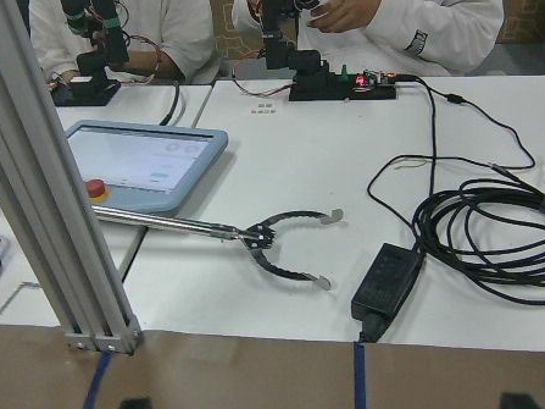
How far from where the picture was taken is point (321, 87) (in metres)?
1.054

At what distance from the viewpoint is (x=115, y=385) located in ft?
1.711

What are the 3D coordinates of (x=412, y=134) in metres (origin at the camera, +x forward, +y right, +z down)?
(0.935, 0.232, -0.115)

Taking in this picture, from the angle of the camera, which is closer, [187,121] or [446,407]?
[446,407]

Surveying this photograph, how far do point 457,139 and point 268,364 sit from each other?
556mm

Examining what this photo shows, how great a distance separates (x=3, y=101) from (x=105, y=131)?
0.610 meters

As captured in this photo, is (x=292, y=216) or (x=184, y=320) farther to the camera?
(x=292, y=216)

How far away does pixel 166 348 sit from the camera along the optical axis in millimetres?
547

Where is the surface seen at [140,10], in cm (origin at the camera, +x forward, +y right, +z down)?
(135.2, -31.3, -46.1)

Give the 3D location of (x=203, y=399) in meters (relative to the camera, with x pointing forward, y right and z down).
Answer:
(0.501, -0.061, 0.172)

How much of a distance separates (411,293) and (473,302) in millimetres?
70

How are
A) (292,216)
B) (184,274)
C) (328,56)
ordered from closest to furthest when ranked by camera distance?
(184,274) < (292,216) < (328,56)

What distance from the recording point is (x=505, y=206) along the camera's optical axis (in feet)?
2.524

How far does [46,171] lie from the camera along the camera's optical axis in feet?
1.358

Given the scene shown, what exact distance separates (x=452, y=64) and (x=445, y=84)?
240 mm

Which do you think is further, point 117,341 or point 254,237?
point 254,237

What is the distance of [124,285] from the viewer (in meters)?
0.731

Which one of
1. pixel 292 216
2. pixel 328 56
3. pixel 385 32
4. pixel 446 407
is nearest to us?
pixel 446 407

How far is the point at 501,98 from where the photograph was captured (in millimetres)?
1002

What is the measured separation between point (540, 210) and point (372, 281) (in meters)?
0.277

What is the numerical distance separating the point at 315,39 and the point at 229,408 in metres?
0.956

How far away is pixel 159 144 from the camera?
3.039ft

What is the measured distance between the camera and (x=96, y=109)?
1.102 m
